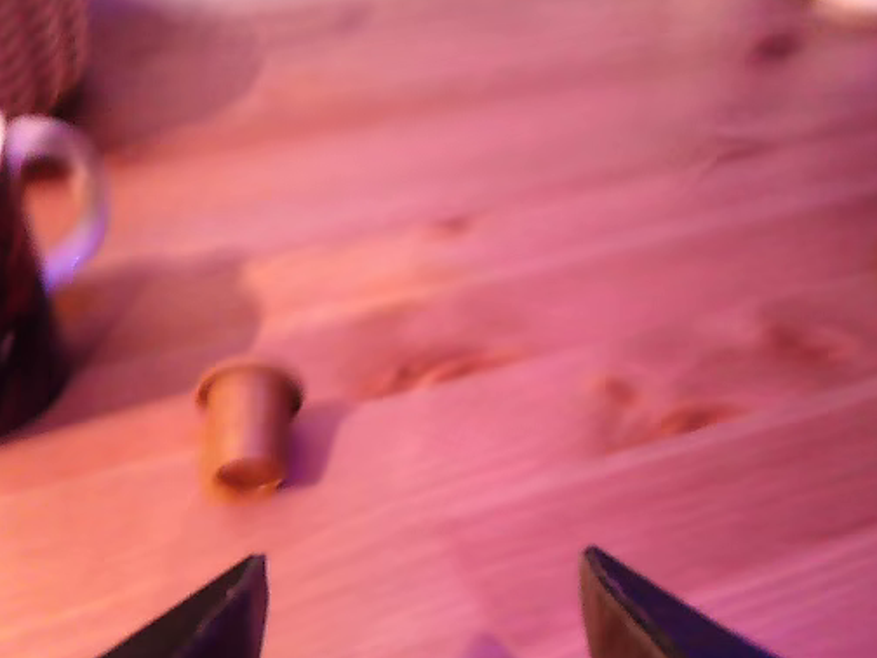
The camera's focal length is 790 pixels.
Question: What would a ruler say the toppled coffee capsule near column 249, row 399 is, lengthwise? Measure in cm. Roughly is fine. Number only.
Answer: 4

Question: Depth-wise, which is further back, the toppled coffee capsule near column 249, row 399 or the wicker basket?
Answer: wicker basket

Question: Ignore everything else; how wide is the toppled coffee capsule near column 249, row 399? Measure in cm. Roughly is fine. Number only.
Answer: 2

